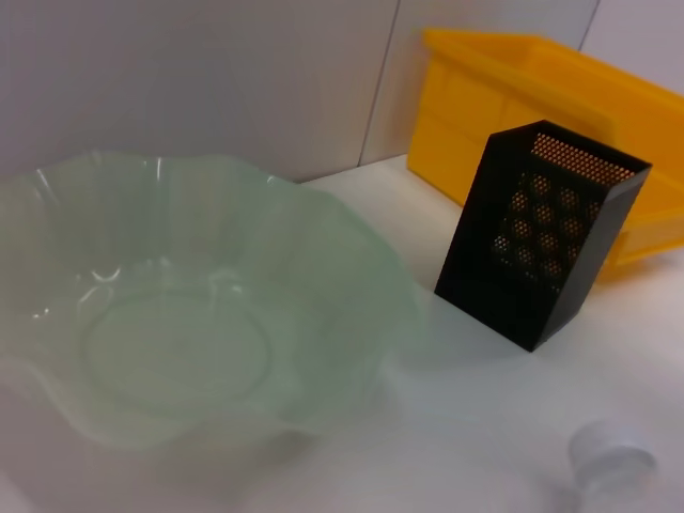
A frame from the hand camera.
Where along the depth axis is the fruit plate at (363, 246), counting from the camera? About 35.2 cm from the camera.
Less than 20 cm from the camera: is that where the spot at pixel (482, 412) is? Yes or no? No.
how far away is the pen holder at (534, 246) from the camera in this shot I'd estimate 36.5 cm.
I need to know which is nearer the camera, the trash can at (502, 119) or the spot at pixel (249, 339). The spot at pixel (249, 339) is in front.
Which is at less depth: the spot at pixel (366, 88) or the spot at pixel (657, 57)? The spot at pixel (366, 88), I think.
Give me the range from the camera to the spot at pixel (453, 460). 30.0 cm, roughly.
